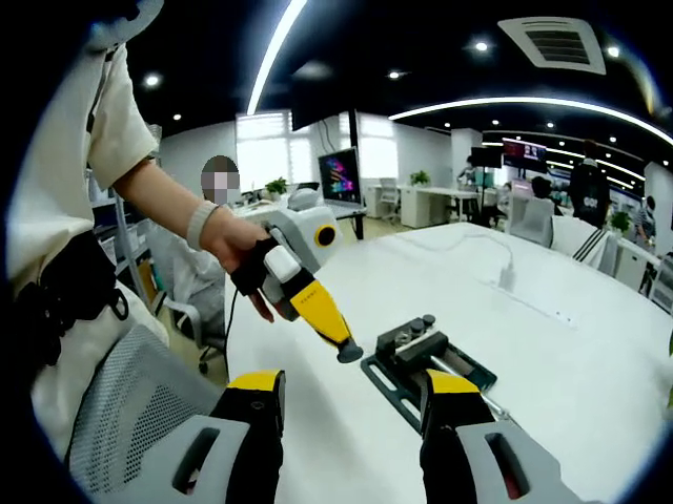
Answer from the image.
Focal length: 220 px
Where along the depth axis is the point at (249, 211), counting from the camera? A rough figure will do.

224 cm

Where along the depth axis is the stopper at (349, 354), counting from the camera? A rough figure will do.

14 cm

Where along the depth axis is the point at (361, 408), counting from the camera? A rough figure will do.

23 cm

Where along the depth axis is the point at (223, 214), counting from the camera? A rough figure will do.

23 cm

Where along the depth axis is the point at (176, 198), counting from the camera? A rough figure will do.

22 cm

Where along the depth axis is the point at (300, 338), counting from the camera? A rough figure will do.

35 cm

